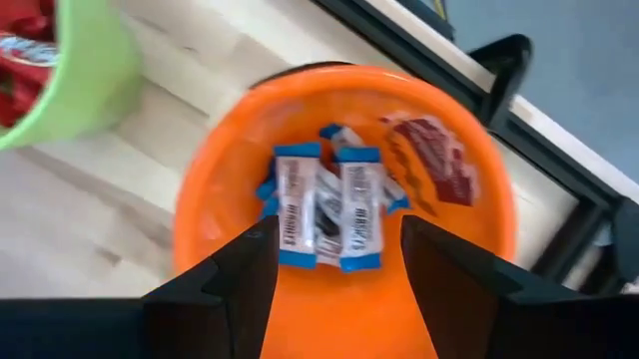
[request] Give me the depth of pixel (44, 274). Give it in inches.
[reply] Roughly 10.9 in.
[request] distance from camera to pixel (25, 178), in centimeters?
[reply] It's roughly 26.8 cm from the lens.
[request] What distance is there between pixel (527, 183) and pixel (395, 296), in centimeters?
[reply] Looks like 17.7 cm.
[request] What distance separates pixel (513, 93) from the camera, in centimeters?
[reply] 25.2 cm or so.
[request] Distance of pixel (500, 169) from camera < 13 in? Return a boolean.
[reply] True
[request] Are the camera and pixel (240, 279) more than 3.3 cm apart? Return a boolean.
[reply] True
